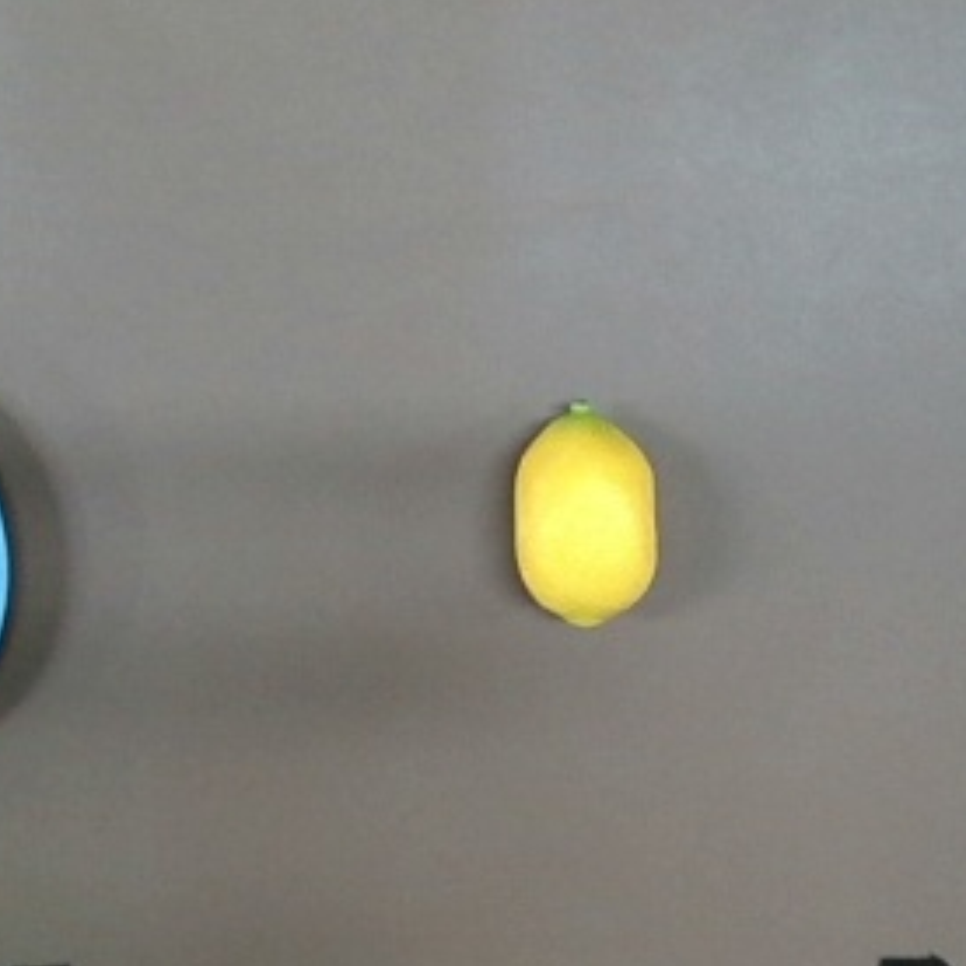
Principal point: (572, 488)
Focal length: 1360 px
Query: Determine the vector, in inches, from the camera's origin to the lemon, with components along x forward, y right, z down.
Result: (21.2, 0.2, -0.2)
